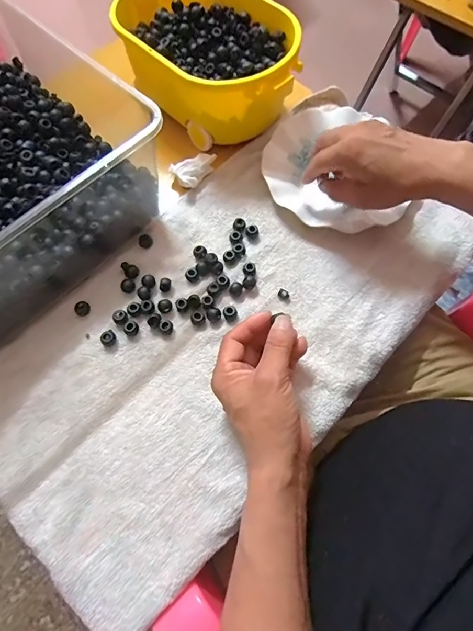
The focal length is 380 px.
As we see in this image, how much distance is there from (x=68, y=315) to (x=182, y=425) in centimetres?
17.2

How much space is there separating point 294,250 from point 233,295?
92 millimetres

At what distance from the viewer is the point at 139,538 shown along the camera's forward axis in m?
0.331

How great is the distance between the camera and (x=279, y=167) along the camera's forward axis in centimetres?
47.6

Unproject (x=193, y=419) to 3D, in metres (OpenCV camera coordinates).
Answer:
(-0.042, 0.101, 0.373)

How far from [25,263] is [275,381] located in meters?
0.263

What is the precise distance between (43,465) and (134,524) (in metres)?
0.102

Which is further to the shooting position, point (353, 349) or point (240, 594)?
point (353, 349)

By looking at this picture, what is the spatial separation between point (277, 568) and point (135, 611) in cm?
13.0

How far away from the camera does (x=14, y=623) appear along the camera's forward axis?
741 mm

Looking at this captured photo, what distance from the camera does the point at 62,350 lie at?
15.55 inches

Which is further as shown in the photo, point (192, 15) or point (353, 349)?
point (192, 15)

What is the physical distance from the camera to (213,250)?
44.6 cm

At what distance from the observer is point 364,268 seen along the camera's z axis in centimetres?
43.0

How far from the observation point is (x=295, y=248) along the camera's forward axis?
44.7 centimetres

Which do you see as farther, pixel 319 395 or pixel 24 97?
pixel 24 97

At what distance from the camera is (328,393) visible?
37.9 cm

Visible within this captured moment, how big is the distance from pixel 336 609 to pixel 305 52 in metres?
1.725

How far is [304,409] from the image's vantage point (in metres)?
0.376

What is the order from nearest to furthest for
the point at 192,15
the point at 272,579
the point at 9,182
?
1. the point at 272,579
2. the point at 9,182
3. the point at 192,15

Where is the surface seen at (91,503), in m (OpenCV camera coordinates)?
(-0.129, 0.168, 0.342)

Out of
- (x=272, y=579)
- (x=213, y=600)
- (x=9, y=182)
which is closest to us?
(x=272, y=579)

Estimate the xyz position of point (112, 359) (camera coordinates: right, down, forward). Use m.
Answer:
(-0.129, 0.045, 0.396)
